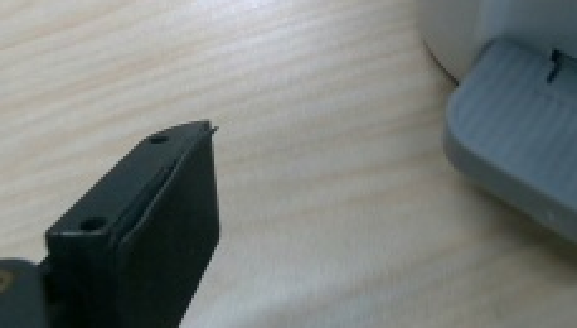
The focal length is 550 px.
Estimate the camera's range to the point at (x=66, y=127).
About 18.4 centimeters from the camera.
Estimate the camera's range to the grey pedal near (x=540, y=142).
About 12.6 centimeters from the camera.
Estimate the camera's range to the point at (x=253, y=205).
About 16.1 centimeters from the camera.
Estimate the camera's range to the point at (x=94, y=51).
About 20.0 centimeters from the camera.
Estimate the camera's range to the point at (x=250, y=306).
About 14.6 centimeters from the camera.
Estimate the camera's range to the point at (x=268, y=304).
About 14.6 centimeters from the camera.
